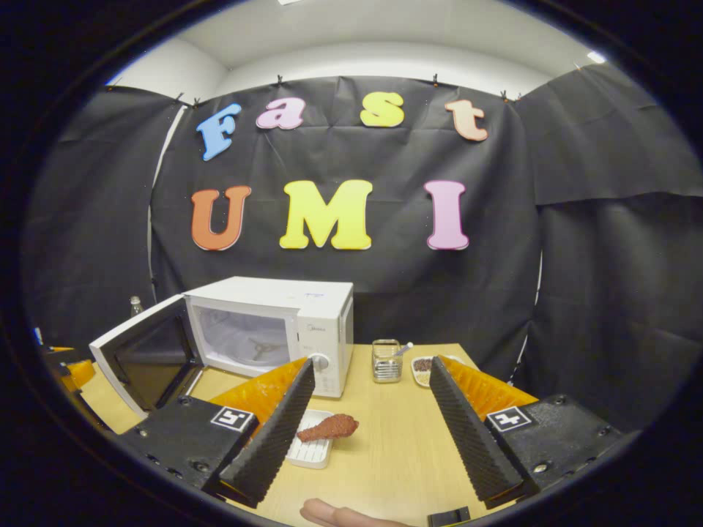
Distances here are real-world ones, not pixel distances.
The estimated distance from the point at (334, 427) to the point at (240, 213) is 91 cm.
The straight-line distance between the point at (411, 140) and the point at (485, 143) is 34 cm.
Relative to the camera, the point at (432, 331) sits at a depth of 85 cm.
From the viewpoint of this photo, the point at (334, 427) is 26 cm away.
From the lens, the point at (395, 105) is about 83 cm away.
Between the point at (432, 331) and the point at (247, 369), the distance is 68 cm.
